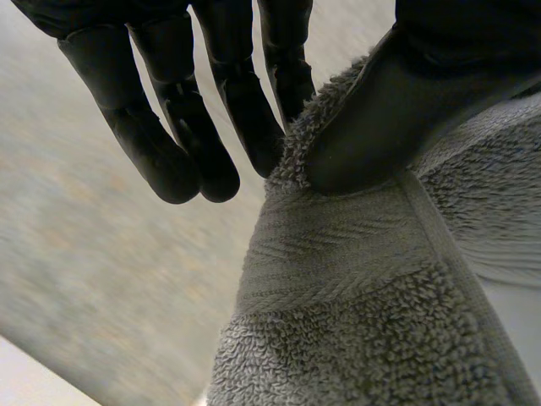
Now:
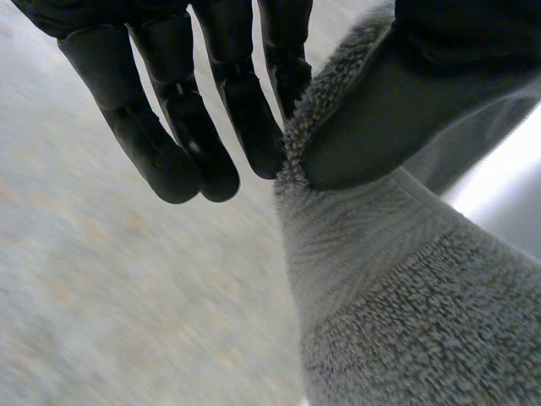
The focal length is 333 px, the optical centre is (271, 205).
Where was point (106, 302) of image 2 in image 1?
[92, 248]
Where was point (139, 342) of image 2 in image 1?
[122, 280]
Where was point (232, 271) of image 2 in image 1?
[198, 223]
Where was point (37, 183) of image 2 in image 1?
[26, 149]
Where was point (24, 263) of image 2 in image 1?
[21, 217]
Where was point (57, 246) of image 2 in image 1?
[48, 203]
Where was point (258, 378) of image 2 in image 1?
[220, 308]
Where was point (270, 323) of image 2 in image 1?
[230, 265]
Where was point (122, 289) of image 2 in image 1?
[105, 238]
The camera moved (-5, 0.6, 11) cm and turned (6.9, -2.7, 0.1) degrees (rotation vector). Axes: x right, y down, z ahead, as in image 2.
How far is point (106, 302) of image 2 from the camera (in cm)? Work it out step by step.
Same point in image 1: (92, 248)
Lens distortion: small
With the camera's turn undone = (92, 248) rotated by (-6.9, 2.7, -0.1) degrees = (108, 288)
Shift in y = 288 − 302 = -14 px
Pixels from centre = 288 − 205 = 83 px
Depth = (focal length × move down − pixels from centre × move ahead) / shift = (333 × 0.6 − 83 × 11) / (-14) = (199.8 − 913) / (-14) = -713.2 / (-14) = 50.9 cm
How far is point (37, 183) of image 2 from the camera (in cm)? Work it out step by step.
Same point in image 1: (26, 149)
Lens distortion: small
With the camera's turn undone = (26, 149) rotated by (-6.9, 2.7, -0.1) degrees = (52, 191)
Shift in x = 52 − 37 = 15 px
Pixels from centre = 52 − 271 = -219 px
Depth = (focal length × move right − pixels from centre × move ahead) / shift = (333 × (-5) − (-219) × 11) / 15 = (-1665 − (-2409)) / 15 = 744 / 15 = 49.6 cm
